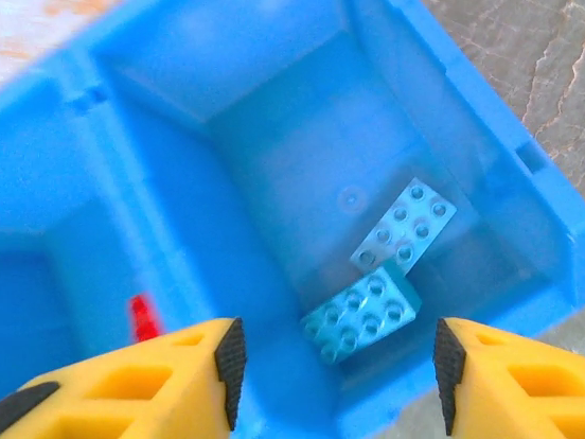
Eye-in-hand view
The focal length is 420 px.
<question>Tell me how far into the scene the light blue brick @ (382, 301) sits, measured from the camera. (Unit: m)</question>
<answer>0.223 metres</answer>
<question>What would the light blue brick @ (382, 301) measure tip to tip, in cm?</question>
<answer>6.4 centimetres</answer>
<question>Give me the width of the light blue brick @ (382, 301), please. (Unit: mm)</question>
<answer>31 millimetres</answer>
